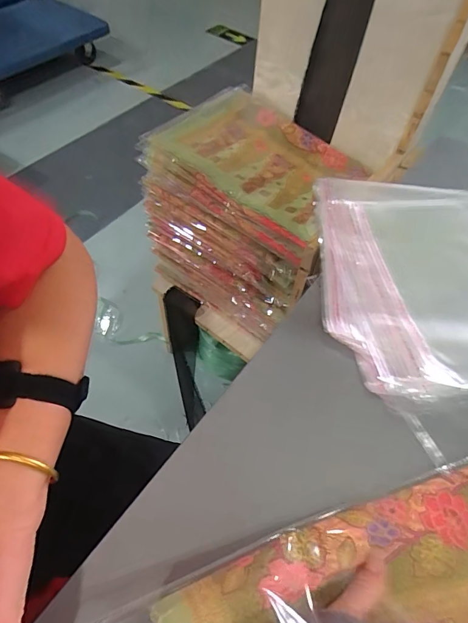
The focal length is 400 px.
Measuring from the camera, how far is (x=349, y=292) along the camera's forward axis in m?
0.462

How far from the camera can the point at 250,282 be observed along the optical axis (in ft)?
2.364

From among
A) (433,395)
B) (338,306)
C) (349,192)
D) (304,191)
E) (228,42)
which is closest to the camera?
(433,395)

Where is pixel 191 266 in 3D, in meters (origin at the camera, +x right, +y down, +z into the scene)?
(-0.088, -0.095, 0.832)

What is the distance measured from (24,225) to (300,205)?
0.473 metres

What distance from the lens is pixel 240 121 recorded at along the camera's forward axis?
0.720m

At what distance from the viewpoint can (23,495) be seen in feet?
0.916

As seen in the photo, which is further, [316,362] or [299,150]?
[299,150]

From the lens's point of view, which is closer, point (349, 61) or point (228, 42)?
point (349, 61)

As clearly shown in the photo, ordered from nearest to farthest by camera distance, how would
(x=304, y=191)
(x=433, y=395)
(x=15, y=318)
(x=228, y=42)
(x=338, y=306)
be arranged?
(x=15, y=318) → (x=433, y=395) → (x=338, y=306) → (x=304, y=191) → (x=228, y=42)

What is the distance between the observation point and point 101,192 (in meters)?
1.613

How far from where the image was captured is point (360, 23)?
60.1cm

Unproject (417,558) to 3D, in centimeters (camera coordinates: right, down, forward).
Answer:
(14.8, 19.9, 32.1)

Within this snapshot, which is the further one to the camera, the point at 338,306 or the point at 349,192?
the point at 349,192

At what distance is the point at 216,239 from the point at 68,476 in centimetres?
42.9

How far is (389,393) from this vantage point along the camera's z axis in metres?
0.396

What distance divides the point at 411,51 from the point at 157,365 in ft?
3.017

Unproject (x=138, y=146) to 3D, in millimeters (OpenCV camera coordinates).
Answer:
(-160, -279, 670)

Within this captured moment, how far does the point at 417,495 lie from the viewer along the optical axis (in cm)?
33.7

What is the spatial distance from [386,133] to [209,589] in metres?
0.709

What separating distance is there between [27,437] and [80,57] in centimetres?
205.4

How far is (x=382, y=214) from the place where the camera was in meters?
0.535

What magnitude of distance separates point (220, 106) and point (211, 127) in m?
0.074
